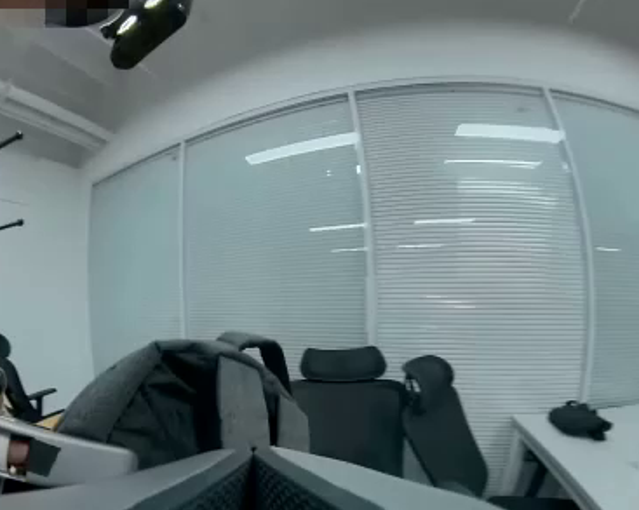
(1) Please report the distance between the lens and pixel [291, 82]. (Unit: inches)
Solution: Approximately 64.8 inches
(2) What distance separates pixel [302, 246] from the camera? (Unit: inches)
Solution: Approximately 55.2 inches
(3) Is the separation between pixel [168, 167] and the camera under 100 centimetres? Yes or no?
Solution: No
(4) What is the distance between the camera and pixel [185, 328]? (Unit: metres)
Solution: Approximately 1.487 metres
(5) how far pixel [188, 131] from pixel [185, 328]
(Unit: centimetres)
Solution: Approximately 143.1 centimetres
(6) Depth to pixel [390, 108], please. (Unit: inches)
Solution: Approximately 55.3 inches
